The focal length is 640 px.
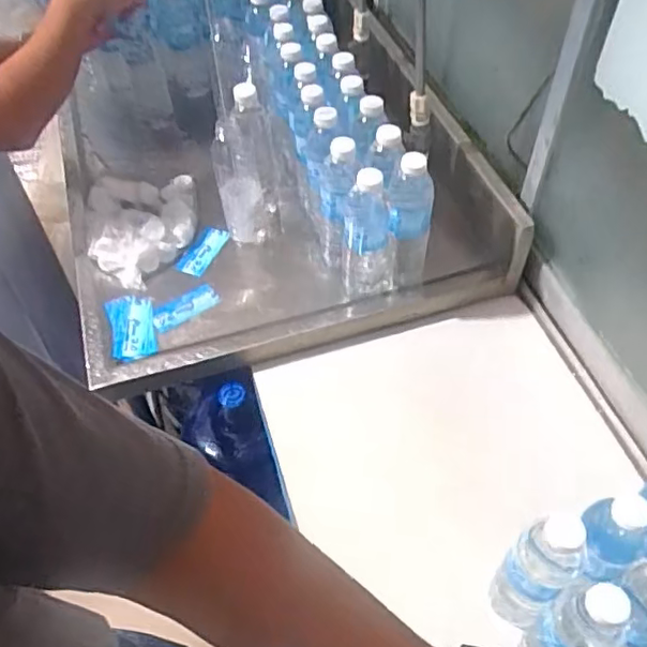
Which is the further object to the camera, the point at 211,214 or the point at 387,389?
the point at 211,214

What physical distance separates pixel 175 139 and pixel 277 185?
227mm

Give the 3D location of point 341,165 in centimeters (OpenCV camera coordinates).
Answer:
(2.3, -21.0, 84.9)

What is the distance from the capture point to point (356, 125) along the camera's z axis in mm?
875

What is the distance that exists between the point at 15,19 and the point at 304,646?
5.994 ft

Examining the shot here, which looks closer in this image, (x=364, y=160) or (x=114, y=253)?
(x=364, y=160)

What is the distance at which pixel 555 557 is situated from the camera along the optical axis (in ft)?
1.959

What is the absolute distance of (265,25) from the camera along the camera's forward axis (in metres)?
1.008

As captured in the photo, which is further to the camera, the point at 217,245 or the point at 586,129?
the point at 217,245

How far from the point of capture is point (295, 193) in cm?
102.0

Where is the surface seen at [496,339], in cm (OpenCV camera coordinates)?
(24.5, 2.2, 90.6)

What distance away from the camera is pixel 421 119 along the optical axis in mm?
883

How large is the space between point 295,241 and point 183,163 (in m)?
0.284

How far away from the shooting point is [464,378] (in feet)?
2.933

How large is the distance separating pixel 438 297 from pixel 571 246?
18.9cm

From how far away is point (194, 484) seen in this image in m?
0.370

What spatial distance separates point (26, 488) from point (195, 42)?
0.972m

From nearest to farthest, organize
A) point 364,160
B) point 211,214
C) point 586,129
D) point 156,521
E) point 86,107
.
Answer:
point 156,521 → point 586,129 → point 364,160 → point 211,214 → point 86,107

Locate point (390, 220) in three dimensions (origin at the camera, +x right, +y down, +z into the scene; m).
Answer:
(0.085, -0.131, 0.810)

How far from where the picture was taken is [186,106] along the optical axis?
121.4 centimetres

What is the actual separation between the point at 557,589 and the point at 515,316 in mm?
431

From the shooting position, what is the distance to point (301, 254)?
3.184 ft

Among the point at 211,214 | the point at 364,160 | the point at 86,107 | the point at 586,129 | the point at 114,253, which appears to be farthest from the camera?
the point at 86,107
